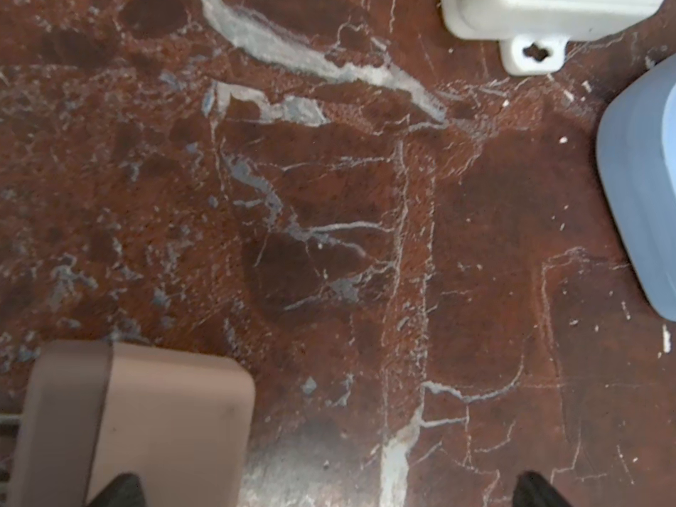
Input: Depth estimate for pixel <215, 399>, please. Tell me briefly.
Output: I'd say 4.3 inches.
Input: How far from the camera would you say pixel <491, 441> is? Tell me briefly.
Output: That's 6.8 inches.
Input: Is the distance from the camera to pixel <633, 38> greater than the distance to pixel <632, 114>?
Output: Yep.
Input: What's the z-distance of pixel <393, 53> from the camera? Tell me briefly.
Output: 6.1 inches from the camera.
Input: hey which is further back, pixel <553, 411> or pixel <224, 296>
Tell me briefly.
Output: I'd go with pixel <553, 411>.
